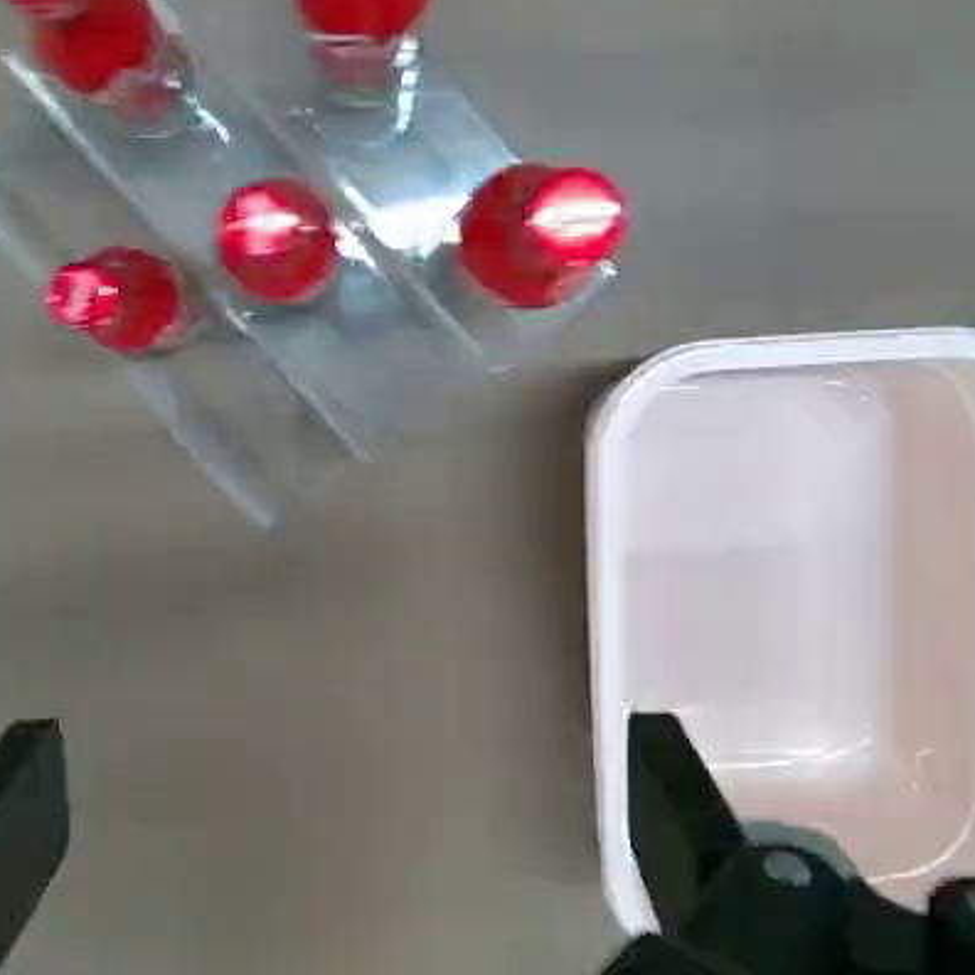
find the forward offset of the Coca-Cola bottle at pixel <99, 40> from the fingertips along the tool axis
Measure in cm.
Answer: 22.6 centimeters.
How far does the Coca-Cola bottle at pixel <99, 40> sit to either side of the jaws (cm)?
Answer: Left by 11.0 centimeters.
In the gripper's frame of reference, is the Coca-Cola bottle at pixel <99, 40> up or down from the jaws' axis, and how much (cm)?
Answer: Up by 16.2 centimeters.
